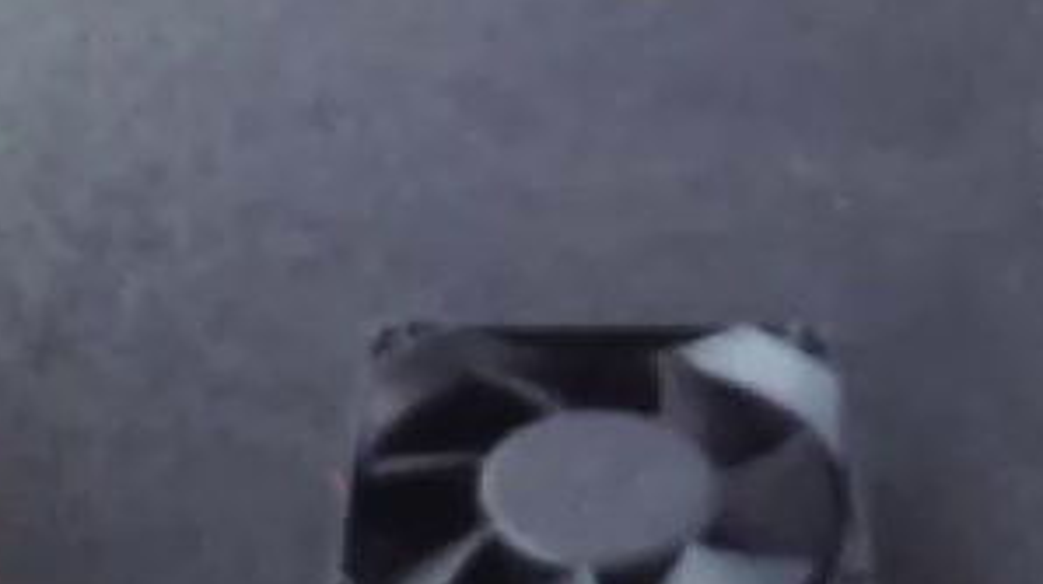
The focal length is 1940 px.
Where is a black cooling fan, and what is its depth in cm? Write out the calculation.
Position in the image: (603, 561)
Edges: (341, 547), (866, 547)
Apparent span = 866 - 341 = 525 px
Physical span ~ 9.2 cm
Depth = focal length * physical span / apparent span = 1940 * 9.2 / 525 = 34.0 cm
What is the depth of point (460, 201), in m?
0.479
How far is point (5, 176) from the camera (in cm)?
48.5
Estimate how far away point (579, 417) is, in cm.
36.1
